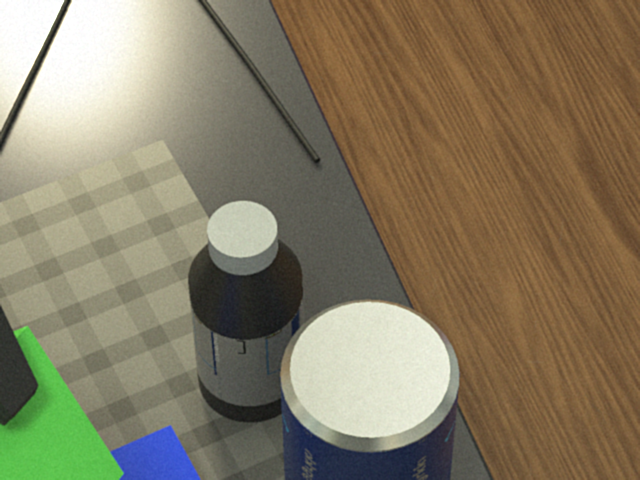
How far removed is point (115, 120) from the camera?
1.055 m

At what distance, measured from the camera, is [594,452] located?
1681 millimetres

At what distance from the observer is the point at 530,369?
1.729 m

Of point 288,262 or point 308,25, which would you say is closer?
point 288,262

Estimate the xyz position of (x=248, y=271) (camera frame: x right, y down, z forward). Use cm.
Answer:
(-3.1, 1.3, 86.5)

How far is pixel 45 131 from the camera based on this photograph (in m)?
1.051

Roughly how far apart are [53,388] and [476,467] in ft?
1.116

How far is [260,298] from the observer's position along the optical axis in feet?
2.872

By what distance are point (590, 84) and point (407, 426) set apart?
114.4 centimetres

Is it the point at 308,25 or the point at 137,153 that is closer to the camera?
the point at 137,153

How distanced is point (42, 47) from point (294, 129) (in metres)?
0.147

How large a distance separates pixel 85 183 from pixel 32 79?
76mm

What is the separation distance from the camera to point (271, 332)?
2.918 feet

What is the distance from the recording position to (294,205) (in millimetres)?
1021

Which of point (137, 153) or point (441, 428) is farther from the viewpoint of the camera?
point (137, 153)

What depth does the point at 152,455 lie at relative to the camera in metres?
0.873

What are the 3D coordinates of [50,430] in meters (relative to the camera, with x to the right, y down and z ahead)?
(-0.084, 0.059, 0.628)

